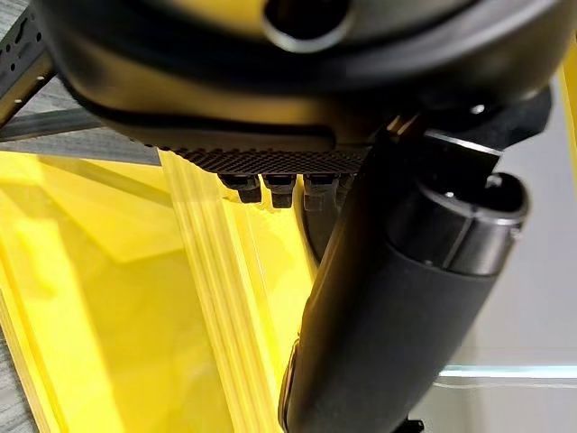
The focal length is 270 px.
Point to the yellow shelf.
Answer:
[107,316]

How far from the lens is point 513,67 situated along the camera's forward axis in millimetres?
43

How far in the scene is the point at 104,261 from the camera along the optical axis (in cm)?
47.7

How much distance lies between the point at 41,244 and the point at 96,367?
210mm

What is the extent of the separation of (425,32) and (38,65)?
1.233 ft

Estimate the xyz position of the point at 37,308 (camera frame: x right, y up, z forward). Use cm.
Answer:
(-37.6, -11.0, 38.9)

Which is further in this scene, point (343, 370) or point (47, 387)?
point (47, 387)

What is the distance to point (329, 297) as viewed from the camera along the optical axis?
62 millimetres

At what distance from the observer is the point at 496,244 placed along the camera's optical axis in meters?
0.046

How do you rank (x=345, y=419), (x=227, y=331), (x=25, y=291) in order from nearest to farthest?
(x=345, y=419)
(x=227, y=331)
(x=25, y=291)

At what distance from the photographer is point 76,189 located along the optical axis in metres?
0.458

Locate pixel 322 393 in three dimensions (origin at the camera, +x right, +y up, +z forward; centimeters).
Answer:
(0.5, -4.1, 6.9)

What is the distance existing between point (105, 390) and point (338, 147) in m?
0.576

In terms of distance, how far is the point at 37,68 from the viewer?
263mm

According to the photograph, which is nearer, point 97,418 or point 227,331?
point 227,331

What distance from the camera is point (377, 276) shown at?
52 millimetres

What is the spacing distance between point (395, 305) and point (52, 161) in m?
0.579

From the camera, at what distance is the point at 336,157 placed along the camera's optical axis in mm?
75
